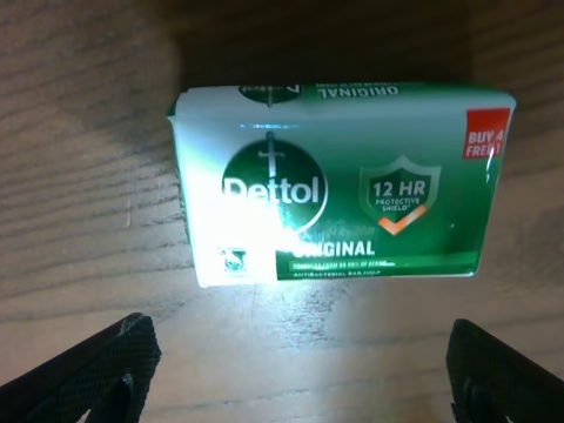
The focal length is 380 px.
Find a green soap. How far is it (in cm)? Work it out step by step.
Position in the image: (341, 181)
Opposite edges: (182, 188), (499, 175)
Span in pixels = √((499 − 182)² + (188 − 175)²) = 317 px
Actual span ≈ 8.5 cm
Depth = focal length × actual span ÷ span in pixels = 380 × 8.5 ÷ 317 = 10.2 cm
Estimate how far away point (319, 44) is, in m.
0.111
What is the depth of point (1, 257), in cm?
13.8
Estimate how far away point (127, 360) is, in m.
0.082
